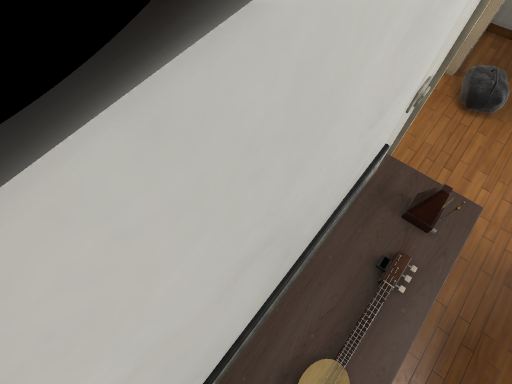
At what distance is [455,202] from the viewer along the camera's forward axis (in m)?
1.217

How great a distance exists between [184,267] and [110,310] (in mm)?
50

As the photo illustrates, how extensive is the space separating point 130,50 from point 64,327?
0.435 feet

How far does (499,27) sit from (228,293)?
3805 millimetres

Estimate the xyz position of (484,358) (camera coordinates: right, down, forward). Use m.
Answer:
(1.252, 0.913, 1.650)

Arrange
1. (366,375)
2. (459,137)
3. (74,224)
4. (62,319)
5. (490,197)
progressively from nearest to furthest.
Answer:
(74,224) → (62,319) → (366,375) → (490,197) → (459,137)

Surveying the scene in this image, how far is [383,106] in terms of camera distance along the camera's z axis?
1.492 ft

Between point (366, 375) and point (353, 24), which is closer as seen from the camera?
point (353, 24)

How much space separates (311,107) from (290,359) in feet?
3.225

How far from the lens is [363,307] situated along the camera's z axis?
1043mm

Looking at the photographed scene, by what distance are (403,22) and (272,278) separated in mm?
451

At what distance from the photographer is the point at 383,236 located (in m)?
1.159

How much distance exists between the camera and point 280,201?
27.8 centimetres

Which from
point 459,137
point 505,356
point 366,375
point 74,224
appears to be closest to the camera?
point 74,224

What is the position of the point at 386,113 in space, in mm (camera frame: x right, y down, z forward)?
(230, -138, 531)

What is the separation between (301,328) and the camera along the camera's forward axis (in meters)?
1.017

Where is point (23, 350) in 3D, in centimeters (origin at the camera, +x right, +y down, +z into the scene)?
(-8.1, 5.5, 10.5)

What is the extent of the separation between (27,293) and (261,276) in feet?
1.238

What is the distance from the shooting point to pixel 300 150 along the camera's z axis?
0.236 m

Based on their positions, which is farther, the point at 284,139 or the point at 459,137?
the point at 459,137

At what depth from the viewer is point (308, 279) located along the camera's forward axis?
1092 mm

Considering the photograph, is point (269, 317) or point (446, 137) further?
point (446, 137)

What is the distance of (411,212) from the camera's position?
1.140 metres
